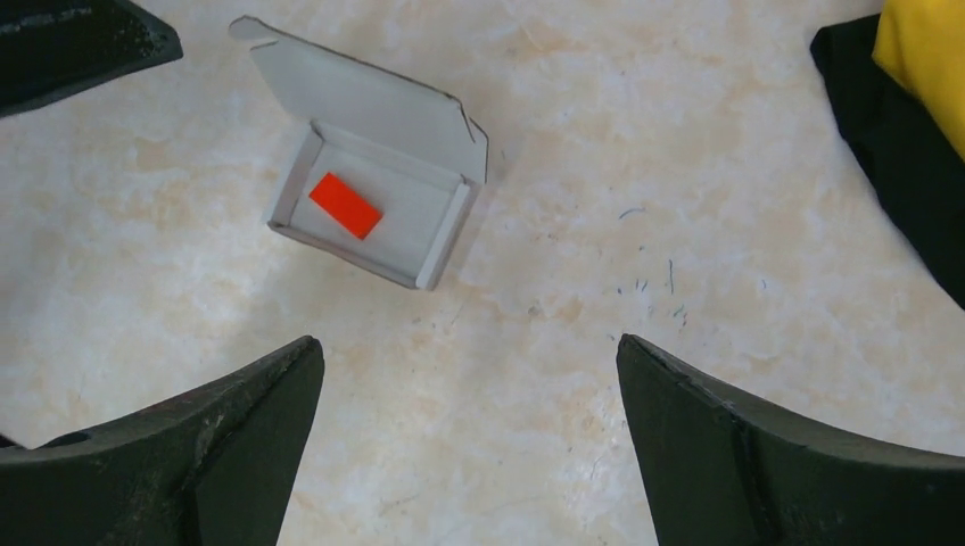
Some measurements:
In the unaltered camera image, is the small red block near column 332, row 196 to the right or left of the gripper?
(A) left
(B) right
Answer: A
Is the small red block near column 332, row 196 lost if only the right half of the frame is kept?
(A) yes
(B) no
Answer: A
